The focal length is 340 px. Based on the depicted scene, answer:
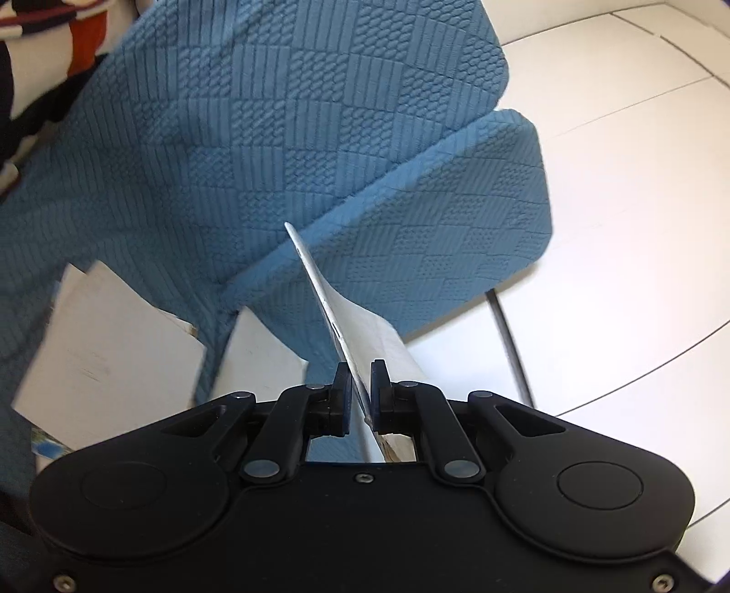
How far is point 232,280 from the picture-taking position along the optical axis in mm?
506

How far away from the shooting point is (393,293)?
0.60 meters

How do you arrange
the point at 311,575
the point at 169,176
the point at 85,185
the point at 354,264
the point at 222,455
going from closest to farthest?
the point at 311,575, the point at 222,455, the point at 85,185, the point at 169,176, the point at 354,264

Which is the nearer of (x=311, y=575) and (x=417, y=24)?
(x=311, y=575)

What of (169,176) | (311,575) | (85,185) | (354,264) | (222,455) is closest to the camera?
(311,575)

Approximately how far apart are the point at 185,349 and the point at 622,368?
2.455ft

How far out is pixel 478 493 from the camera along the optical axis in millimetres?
54

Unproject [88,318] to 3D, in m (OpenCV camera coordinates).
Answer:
(-0.274, 0.022, 0.258)

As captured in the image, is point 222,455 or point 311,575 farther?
point 222,455

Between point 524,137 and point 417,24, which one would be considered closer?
point 417,24

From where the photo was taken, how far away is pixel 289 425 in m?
0.08

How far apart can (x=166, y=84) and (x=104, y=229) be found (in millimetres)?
190

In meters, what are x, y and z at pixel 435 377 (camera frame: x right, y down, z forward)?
(0.174, 0.198, 0.803)

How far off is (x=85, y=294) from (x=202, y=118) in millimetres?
257

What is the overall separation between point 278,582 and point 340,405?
6.9 centimetres

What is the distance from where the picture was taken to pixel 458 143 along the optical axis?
1.395 feet

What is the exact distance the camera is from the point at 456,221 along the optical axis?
0.51 m

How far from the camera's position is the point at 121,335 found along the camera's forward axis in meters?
0.29

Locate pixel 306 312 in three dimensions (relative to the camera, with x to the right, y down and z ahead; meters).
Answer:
(-0.099, 0.029, 0.591)

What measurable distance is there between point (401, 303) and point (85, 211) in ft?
1.73

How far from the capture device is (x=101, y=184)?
0.31 m

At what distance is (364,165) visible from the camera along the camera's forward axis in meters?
0.45

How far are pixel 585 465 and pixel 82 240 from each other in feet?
1.41
